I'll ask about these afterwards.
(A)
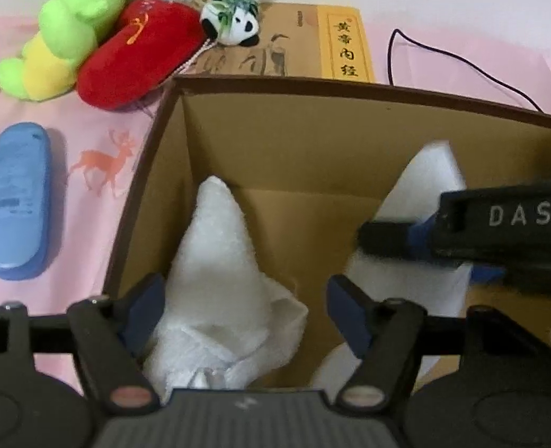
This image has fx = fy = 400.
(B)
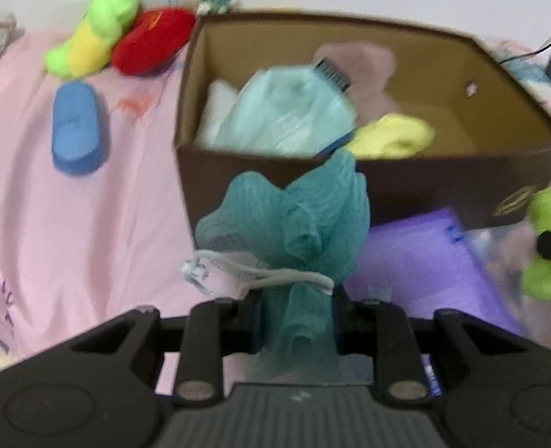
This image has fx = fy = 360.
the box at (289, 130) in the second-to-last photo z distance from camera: 245mm
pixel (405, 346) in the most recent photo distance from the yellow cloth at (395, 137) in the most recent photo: 217mm
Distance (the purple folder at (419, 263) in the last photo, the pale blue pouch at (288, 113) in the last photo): 139mm
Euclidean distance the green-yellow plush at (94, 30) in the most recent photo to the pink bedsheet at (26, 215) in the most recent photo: 263mm
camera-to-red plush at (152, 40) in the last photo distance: 420mm
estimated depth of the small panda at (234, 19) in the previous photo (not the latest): 360mm
